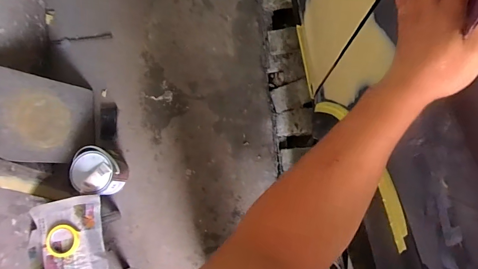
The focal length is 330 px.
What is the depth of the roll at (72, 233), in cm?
103.7
